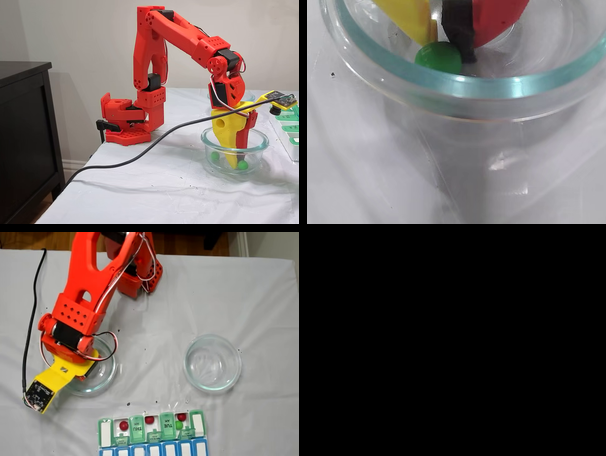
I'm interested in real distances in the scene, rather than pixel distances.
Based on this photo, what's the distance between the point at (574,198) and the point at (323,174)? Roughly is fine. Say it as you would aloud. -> Twenty-one centimetres.
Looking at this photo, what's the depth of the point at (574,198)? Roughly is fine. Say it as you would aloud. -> Eleven centimetres.
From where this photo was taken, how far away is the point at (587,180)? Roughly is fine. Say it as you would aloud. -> Eleven centimetres.
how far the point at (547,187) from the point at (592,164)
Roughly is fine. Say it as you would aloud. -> Four centimetres.
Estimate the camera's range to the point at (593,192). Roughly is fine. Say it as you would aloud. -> Eleven centimetres.
